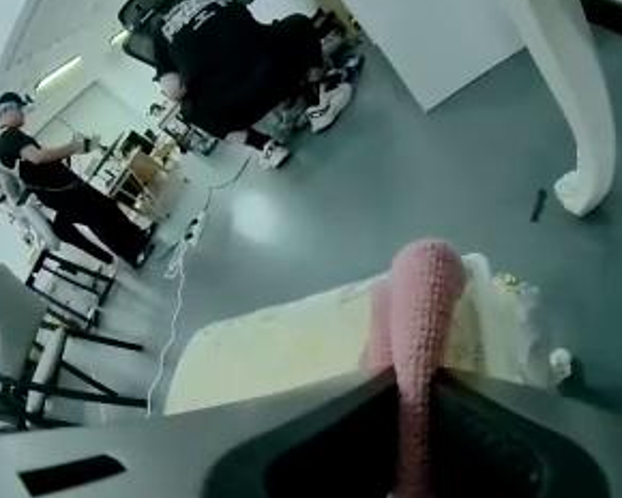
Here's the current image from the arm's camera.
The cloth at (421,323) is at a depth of 94 millimeters.
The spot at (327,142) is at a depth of 1269 millimeters.
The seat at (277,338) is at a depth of 181 millimeters.
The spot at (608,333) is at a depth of 334 millimeters.
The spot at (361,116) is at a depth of 1176 millimeters.
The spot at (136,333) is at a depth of 1918 millimeters.
